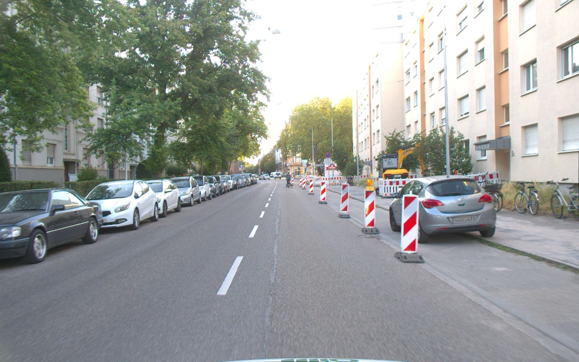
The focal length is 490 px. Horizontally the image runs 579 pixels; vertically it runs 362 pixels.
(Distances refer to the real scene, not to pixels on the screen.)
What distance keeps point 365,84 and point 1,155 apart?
57.1 metres

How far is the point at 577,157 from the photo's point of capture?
1864cm

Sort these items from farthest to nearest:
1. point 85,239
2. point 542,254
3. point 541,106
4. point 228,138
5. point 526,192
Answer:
point 228,138 > point 541,106 > point 526,192 > point 85,239 > point 542,254

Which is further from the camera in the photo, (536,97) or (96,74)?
(96,74)

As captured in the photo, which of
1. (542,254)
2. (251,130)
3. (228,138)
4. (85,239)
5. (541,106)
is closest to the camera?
(542,254)

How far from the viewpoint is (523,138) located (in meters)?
23.4

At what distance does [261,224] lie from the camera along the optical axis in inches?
613

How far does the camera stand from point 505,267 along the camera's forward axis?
807 centimetres

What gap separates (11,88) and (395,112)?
146ft

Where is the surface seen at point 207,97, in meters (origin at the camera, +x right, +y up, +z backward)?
(-6.64, 5.84, -37.04)

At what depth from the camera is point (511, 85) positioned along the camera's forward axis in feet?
80.6

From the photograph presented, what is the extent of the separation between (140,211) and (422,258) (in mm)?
9351

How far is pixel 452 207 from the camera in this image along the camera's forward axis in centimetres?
1092

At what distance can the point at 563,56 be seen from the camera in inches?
783

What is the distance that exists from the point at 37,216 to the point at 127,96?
25816 mm

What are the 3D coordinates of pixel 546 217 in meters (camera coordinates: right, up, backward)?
(7.60, -1.13, -14.66)

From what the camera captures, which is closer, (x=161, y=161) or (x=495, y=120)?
(x=495, y=120)

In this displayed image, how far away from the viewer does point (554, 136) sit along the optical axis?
801 inches

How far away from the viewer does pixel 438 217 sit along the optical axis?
35.7 ft

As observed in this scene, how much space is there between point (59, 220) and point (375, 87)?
166 feet

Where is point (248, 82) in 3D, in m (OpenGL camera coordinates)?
(-3.69, 7.36, -39.25)

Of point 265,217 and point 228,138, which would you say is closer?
point 265,217

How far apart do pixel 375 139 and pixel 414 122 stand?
12895 millimetres
